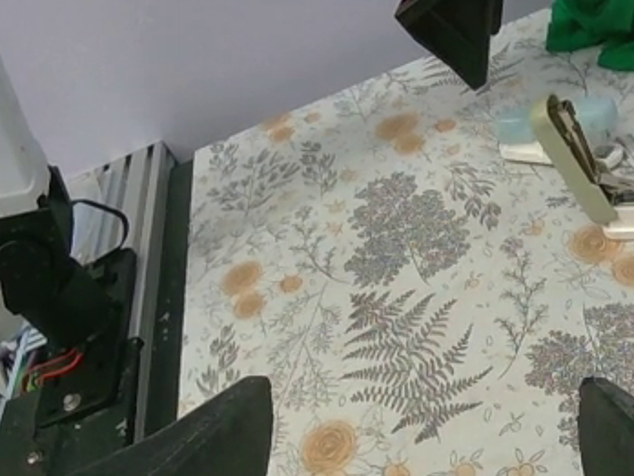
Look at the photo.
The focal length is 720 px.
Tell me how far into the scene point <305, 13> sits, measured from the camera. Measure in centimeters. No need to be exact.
83 centimeters

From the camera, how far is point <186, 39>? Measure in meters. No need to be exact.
0.84 meters

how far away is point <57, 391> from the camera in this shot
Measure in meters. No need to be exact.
0.61 meters

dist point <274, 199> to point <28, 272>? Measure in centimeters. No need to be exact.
23 centimeters

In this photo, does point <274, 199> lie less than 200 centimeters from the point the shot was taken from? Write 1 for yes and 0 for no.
1

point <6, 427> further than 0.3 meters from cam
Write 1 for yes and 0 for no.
1

